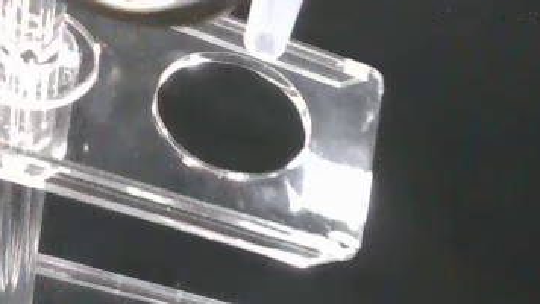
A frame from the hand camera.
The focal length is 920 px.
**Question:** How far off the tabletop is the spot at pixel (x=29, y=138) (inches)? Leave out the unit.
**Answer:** 7.1

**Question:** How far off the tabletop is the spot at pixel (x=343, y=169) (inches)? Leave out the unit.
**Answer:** 7.3

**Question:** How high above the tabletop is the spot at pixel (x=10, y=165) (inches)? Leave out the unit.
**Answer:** 7.0

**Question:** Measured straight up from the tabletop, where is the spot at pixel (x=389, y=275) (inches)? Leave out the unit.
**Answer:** 0.0

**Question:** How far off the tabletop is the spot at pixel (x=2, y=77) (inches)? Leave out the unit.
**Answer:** 7.3

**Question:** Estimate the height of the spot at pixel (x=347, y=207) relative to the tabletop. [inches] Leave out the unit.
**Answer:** 7.2

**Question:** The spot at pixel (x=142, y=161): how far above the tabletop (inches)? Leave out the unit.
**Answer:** 7.2

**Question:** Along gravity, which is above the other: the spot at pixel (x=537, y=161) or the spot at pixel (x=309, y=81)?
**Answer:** spot at pixel (x=309, y=81)

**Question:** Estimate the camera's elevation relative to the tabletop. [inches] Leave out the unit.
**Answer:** 15.2

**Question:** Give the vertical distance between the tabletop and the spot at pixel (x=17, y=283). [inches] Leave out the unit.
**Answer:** 2.5

